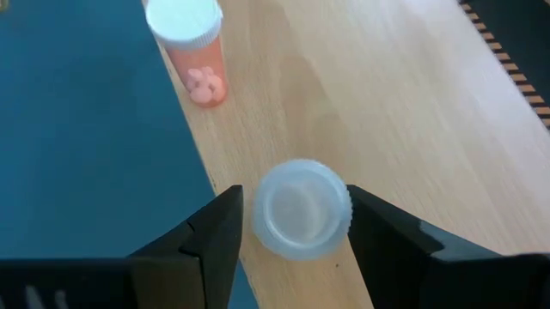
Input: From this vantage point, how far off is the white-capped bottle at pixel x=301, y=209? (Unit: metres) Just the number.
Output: 0.092
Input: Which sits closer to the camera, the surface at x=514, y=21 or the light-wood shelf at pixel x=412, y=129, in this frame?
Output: light-wood shelf at pixel x=412, y=129
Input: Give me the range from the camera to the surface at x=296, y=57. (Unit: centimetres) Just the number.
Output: 16.8
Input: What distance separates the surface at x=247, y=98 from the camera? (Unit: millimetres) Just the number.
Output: 159
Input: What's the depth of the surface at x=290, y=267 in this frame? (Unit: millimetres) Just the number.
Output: 136
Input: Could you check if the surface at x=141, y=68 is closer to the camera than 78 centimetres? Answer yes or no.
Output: yes
